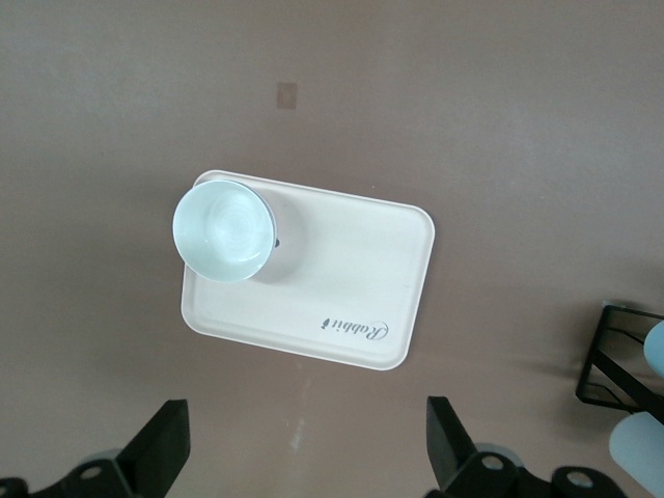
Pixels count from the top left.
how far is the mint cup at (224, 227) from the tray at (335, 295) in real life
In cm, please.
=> Roughly 16.6 centimeters.
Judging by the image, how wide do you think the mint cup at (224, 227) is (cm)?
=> Roughly 12.1 centimeters.
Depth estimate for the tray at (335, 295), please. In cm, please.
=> Roughly 53.0 centimeters.
